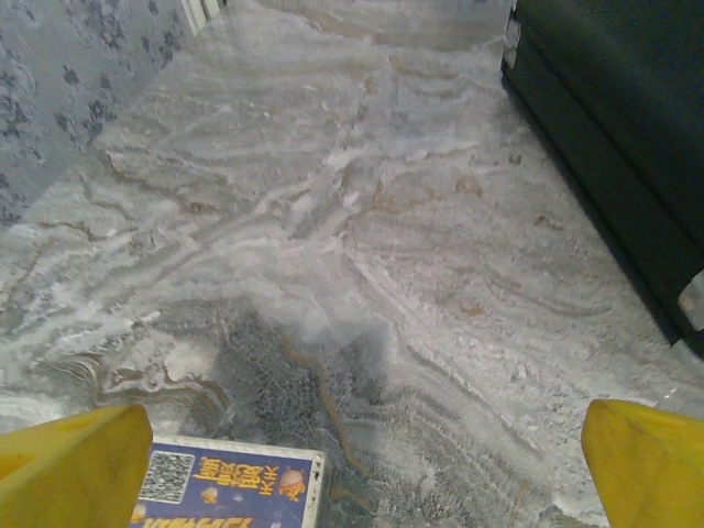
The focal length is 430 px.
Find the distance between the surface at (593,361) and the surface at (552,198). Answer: approx 8.8 centimetres
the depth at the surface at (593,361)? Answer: The surface at (593,361) sits about 16.2 centimetres away.
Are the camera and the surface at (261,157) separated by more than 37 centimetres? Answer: Nope.
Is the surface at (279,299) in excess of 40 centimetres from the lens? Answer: Nope.
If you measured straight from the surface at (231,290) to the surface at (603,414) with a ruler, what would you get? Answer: Around 15.3 centimetres, point to point.
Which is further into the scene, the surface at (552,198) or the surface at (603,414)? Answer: The surface at (552,198).
